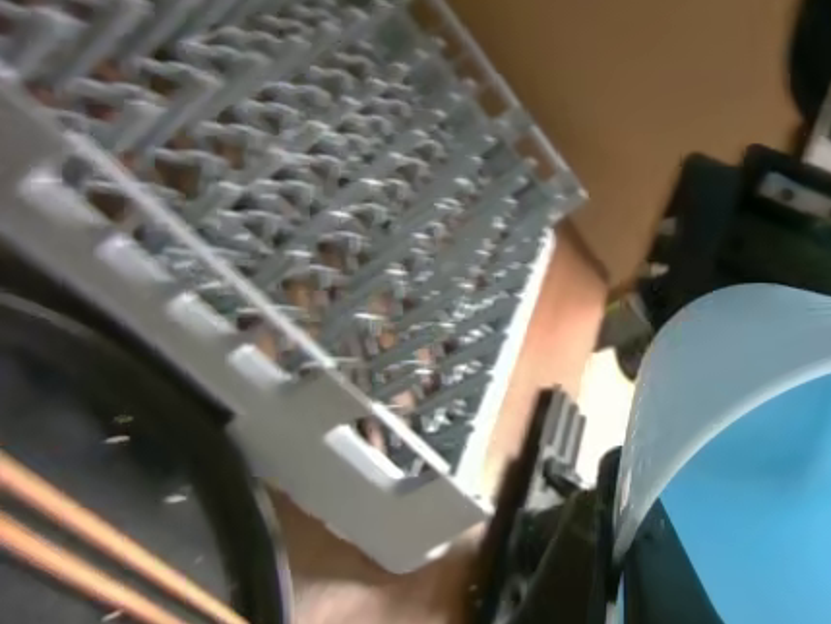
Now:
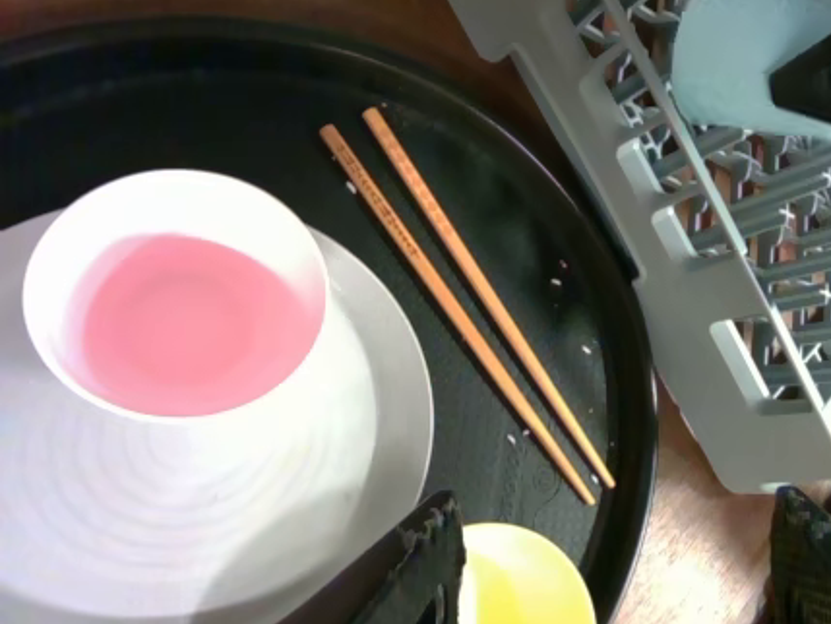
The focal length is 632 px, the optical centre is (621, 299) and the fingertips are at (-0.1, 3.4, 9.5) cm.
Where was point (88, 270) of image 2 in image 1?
out of view
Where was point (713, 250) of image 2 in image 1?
[311, 365]
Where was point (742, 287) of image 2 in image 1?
[341, 395]
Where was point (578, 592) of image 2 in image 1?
out of view
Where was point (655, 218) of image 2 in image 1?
[233, 357]
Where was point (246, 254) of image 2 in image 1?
out of view
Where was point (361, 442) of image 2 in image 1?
out of view
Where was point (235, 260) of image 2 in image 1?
out of view
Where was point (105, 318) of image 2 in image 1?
out of view
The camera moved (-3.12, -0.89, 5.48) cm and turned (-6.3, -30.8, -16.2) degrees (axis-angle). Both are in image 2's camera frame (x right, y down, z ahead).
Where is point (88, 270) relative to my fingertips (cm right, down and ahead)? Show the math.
Same point in image 1: out of view, so can't triangulate
Depth by eye: about 18.6 cm
Right of the camera: about -15.9 cm
Down from the camera: about -0.9 cm
From the fingertips = (right, down, depth) - fingertips = (-15.9, -0.9, 18.6) - (-0.1, 3.4, 9.5) = (-15.8, -4.3, 9.1) cm
Would the fingertips close on that exact spot? no
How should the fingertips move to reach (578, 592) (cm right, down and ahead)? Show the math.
Same point in image 1: out of view, so can't triangulate
Depth by eye: about 29.5 cm
Right of the camera = (x - centre x) * depth / focal length = (578 - 621) * 29.5 / 632 = -2.0 cm
Down from the camera = (y - centre y) * depth / focal length = (592 - 299) * 29.5 / 632 = 13.7 cm
From the fingertips = (right, down, depth) - fingertips = (-2.0, 13.7, 29.5) - (-0.1, 3.4, 9.5) = (-1.9, 10.3, 20.0) cm
Would the fingertips close on that exact spot? no
